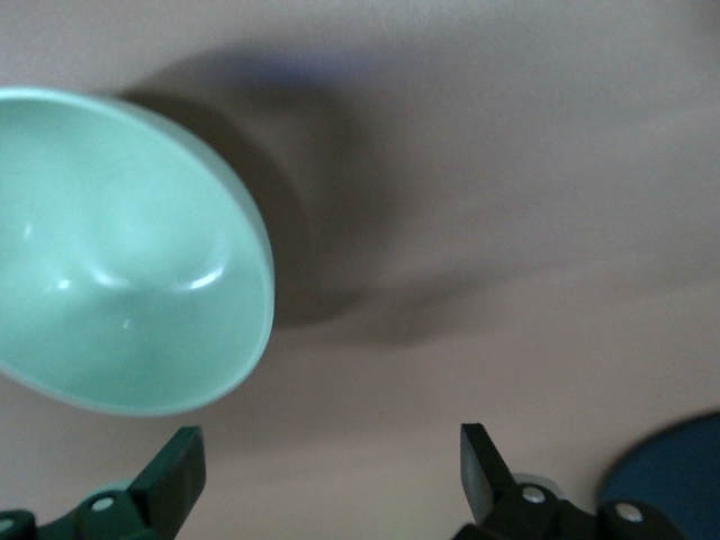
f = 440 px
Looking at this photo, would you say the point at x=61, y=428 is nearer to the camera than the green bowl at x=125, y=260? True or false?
false
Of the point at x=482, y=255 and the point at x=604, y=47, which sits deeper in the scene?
the point at x=482, y=255
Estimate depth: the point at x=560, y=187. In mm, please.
about 187 mm
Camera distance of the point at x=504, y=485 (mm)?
about 113 mm
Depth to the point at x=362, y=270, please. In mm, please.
about 215 mm
